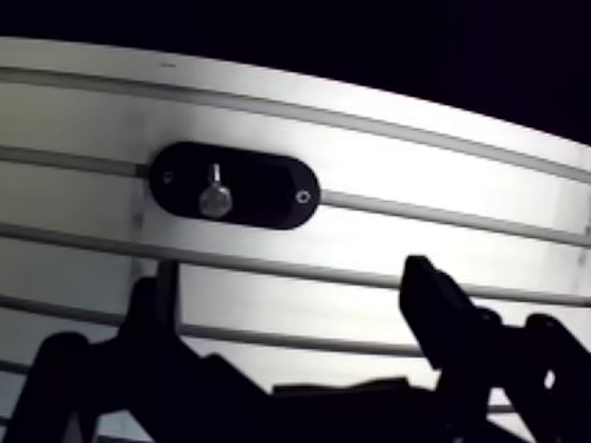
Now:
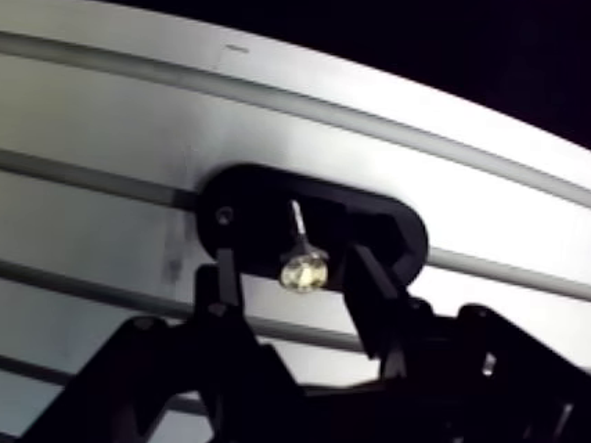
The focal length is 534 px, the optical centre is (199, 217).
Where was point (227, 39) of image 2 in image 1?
[161, 59]
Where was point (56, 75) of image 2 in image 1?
[49, 94]
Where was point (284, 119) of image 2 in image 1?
[207, 110]
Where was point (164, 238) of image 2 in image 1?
[129, 199]
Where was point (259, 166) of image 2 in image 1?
[190, 143]
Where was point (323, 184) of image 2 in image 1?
[237, 151]
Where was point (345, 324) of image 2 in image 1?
[270, 253]
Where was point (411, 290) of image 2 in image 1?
[311, 224]
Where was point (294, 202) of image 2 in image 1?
[215, 164]
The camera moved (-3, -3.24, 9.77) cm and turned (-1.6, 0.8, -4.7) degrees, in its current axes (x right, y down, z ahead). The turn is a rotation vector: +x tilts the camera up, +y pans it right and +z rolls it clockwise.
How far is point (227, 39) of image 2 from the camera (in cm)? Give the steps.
Same point in image 1: (161, 59)
Lens distortion: too large to triangulate
Estimated depth ≈ 20.8 cm
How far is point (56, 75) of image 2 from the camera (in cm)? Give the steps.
Same point in image 1: (49, 94)
Lens distortion: too large to triangulate
Estimated depth ≈ 21.0 cm
